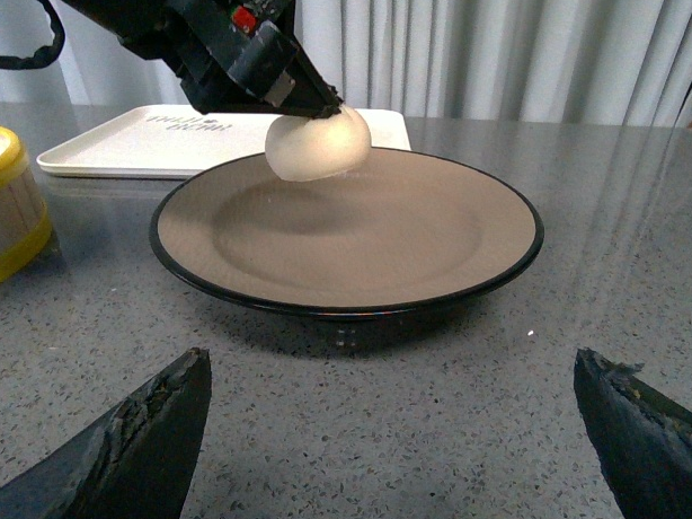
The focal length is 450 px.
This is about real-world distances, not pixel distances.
The segment joining the spot at pixel x=357, y=28 and the spot at pixel x=507, y=306 has a length of 52 cm.
From where the picture was taken, the spot at pixel x=507, y=306 is about 26 cm away.
The spot at pixel x=507, y=396 and the spot at pixel x=514, y=132 sit about 51 cm from each other.
The camera is separated from the spot at pixel x=507, y=396 by 20 cm.
